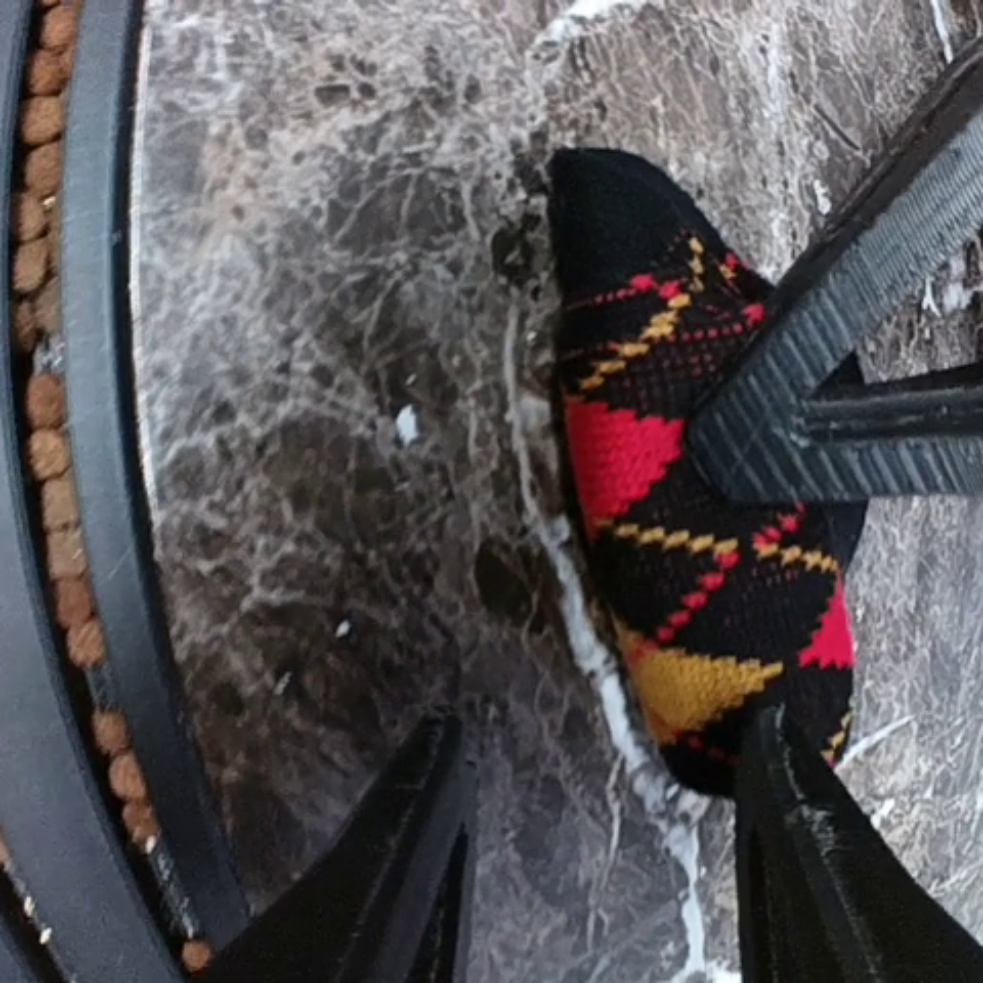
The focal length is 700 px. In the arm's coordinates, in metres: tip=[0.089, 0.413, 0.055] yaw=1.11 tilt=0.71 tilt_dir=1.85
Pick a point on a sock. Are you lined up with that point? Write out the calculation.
Sock: pixel (723, 592)
Spot straight below the gripper: (470, 638)
Error right in the image ≈ 0.026 m
Error up in the image ≈ 0.012 m
Image right, in the arm's axes = (cos(yaw), sin(yaw)) = (cos(1.11), sin(1.11)) = (0.445, 0.896)
Image up, in the arm's axes = (-sin(yaw), cos(yaw)) = (-0.896, 0.445)
Move = error right * image right + error up * image up = 0.026 * (0.445, 0.896) + 0.012 * (-0.896, 0.445) = (0.001, 0.029) m
New position = tip + move = (0.089, 0.413) + (0.001, 0.029) = (0.090, 0.442) m
Distance to move = sqrt(0.001^2 + 0.029^2) = 0.029 m
Lined up (within 0.02 m)? 0.029 >= 0.02, so no
